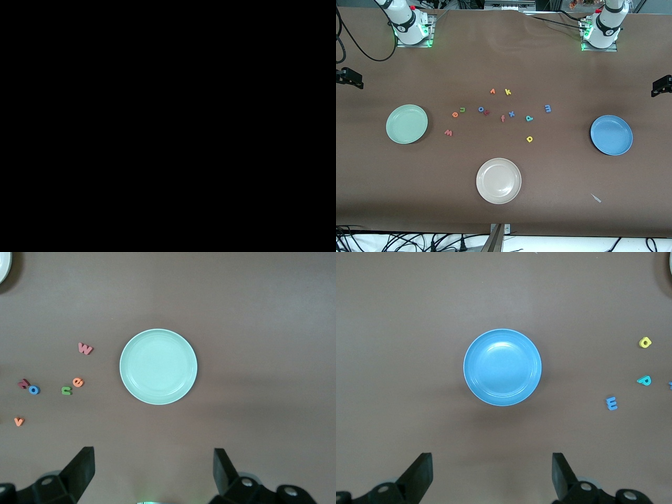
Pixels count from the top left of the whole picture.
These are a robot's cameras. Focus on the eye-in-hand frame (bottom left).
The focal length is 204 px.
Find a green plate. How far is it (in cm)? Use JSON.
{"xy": [158, 366], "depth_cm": 53.9}
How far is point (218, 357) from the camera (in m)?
0.537
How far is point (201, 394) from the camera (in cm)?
56.1
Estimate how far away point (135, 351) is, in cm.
52.7
